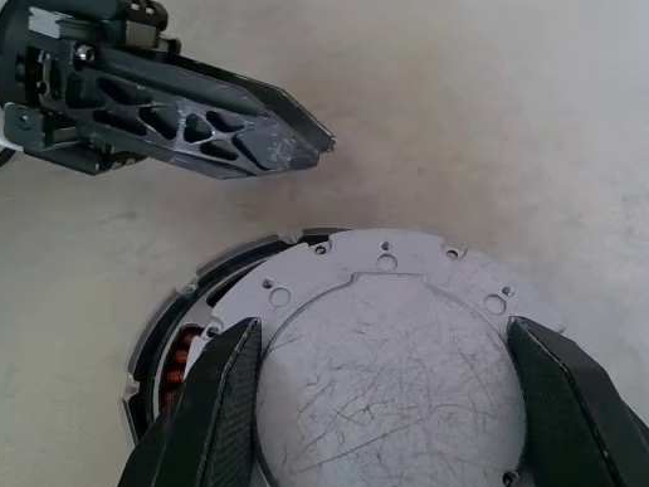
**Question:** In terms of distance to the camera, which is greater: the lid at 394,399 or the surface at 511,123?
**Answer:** the surface at 511,123

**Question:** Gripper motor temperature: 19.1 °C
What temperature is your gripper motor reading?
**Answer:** 19.1 °C

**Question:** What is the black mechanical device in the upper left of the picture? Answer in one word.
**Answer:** Gripper

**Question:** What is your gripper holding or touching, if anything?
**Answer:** Your gripper appears to be holding a round, scratched, silver-grey metal piece.

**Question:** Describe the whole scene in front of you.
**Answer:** Two black gripper fingers are on either side of a round, scratched, silver-grey metal piece with small holes around its rim. Beneath it is a dark ring-shaped part with some copper-coloured windings showing, all resting on a pale surface. Another black robotic gripper reaches in from the upper left.

